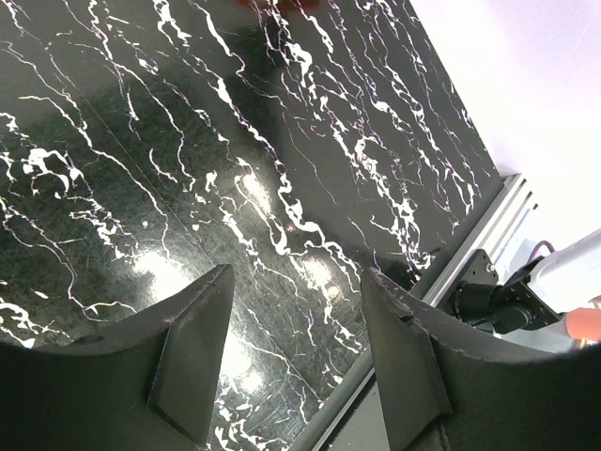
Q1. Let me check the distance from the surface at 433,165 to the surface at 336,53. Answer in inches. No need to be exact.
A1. Somewhere around 9 inches.

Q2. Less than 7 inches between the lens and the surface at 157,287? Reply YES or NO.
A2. NO

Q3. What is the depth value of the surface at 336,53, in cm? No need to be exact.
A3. Estimated at 50 centimetres.

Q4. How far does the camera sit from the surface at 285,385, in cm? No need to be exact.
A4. Its depth is about 41 centimetres.

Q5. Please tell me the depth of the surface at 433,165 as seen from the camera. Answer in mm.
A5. About 577 millimetres.

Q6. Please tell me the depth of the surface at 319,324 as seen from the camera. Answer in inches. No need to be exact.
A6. The surface at 319,324 sits about 17 inches away.

